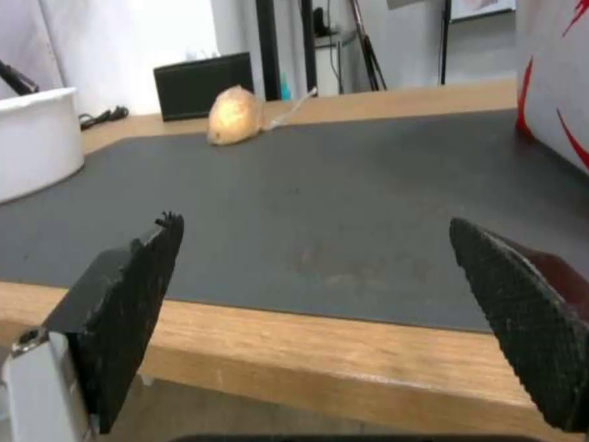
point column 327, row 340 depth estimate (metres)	0.185
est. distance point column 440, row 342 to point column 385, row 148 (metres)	0.272
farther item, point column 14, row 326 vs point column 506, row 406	point column 14, row 326
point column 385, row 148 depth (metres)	0.415
